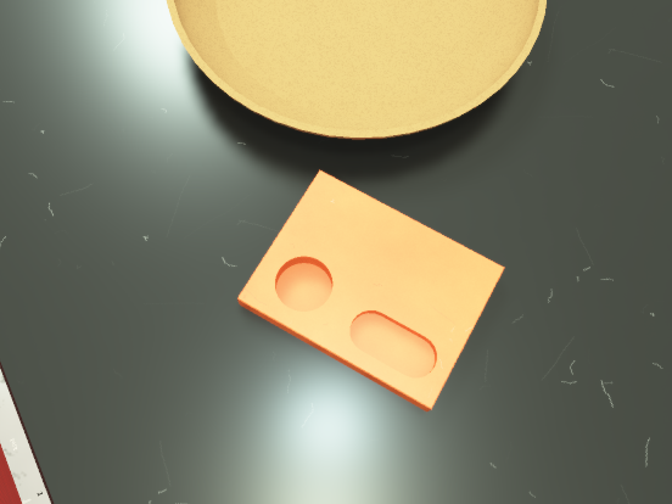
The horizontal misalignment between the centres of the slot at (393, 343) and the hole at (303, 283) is 55 mm.
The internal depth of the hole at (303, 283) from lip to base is 11 mm.
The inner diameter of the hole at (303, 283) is 30 mm.
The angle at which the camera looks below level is 70°.
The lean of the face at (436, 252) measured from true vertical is 90°.
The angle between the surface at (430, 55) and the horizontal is 0°.
